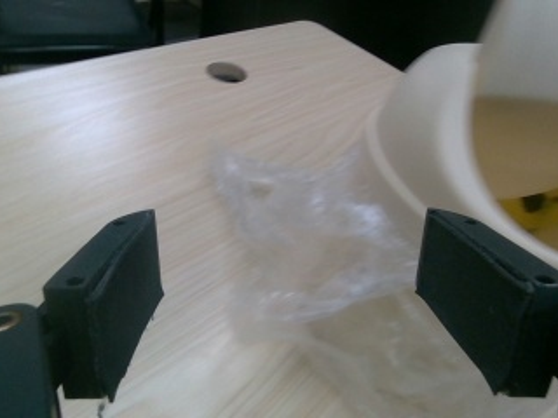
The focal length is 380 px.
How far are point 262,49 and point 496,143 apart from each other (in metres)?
0.416

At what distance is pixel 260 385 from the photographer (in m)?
0.219

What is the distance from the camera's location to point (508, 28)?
134mm

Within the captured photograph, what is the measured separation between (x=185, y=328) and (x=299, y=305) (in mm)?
92

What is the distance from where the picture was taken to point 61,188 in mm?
279

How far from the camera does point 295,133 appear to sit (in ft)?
1.310

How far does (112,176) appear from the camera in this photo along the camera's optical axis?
0.299 meters

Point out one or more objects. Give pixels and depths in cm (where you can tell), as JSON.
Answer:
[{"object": "clear bag", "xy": [302, 230]}, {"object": "bin", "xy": [422, 131], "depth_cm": 14.8}]

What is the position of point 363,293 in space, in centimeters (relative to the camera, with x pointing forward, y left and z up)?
(16.3, -3.5, -3.6)

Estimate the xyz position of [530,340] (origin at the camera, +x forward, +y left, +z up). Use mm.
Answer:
(70, -45, -23)

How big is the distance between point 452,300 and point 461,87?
8.9cm

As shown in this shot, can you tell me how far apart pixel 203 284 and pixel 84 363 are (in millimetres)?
192

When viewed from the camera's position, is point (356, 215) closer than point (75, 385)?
No

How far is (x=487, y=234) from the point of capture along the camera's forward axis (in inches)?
3.38

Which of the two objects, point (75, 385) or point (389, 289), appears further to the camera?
point (389, 289)

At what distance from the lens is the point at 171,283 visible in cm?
24.9

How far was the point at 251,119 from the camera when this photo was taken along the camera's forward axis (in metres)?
0.398

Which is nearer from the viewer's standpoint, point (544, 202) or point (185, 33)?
point (544, 202)
